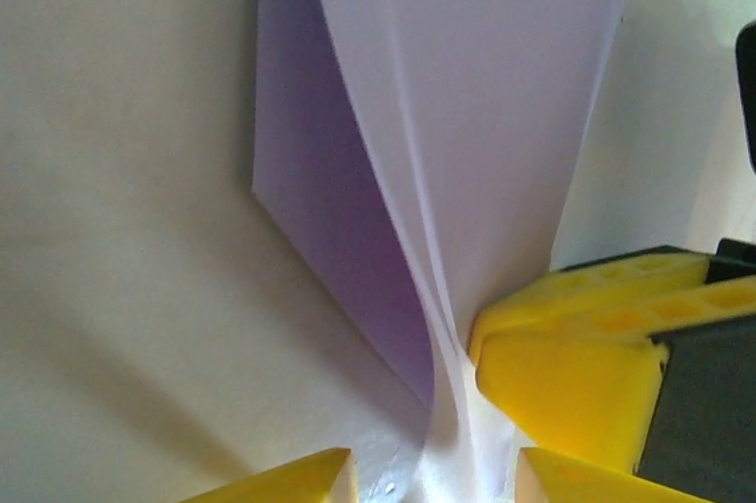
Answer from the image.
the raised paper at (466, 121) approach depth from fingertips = 1.6 in.
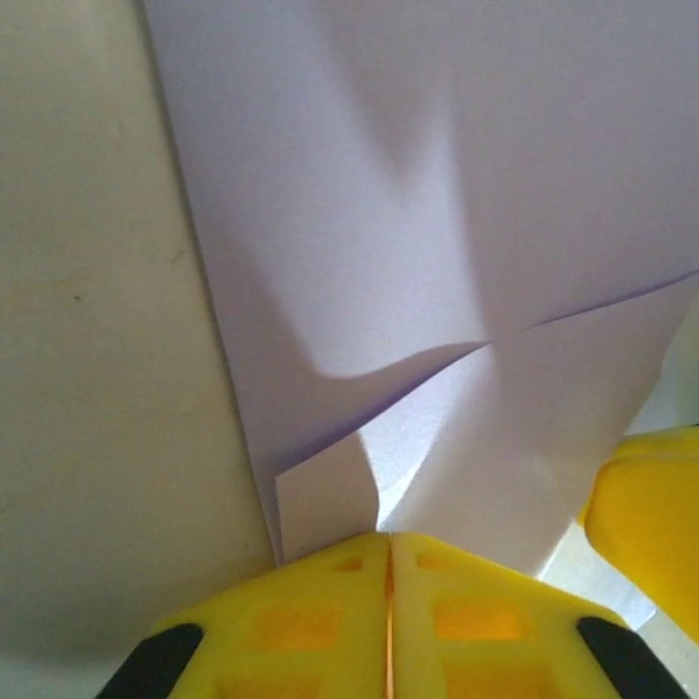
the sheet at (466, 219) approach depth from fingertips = 0.7 in.
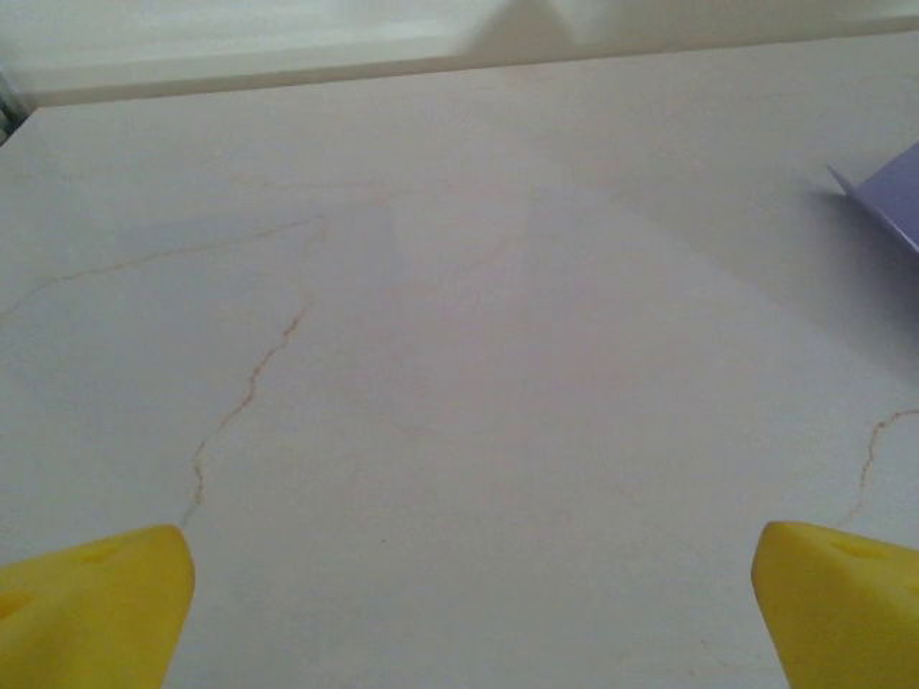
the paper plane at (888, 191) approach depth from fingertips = 7.4 in.
